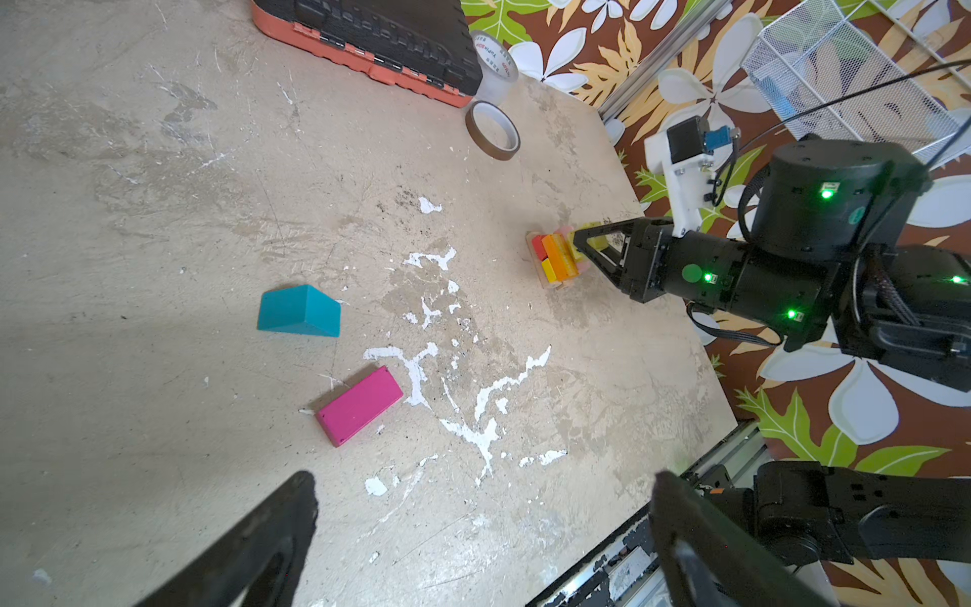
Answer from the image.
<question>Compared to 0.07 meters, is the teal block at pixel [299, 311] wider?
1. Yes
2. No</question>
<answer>2. No</answer>
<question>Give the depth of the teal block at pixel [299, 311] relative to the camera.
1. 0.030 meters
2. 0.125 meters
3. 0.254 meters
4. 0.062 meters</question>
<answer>3. 0.254 meters</answer>
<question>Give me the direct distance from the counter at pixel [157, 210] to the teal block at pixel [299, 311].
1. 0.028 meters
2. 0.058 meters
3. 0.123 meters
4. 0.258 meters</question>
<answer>3. 0.123 meters</answer>
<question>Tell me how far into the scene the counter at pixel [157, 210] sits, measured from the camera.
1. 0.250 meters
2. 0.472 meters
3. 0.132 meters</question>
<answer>1. 0.250 meters</answer>
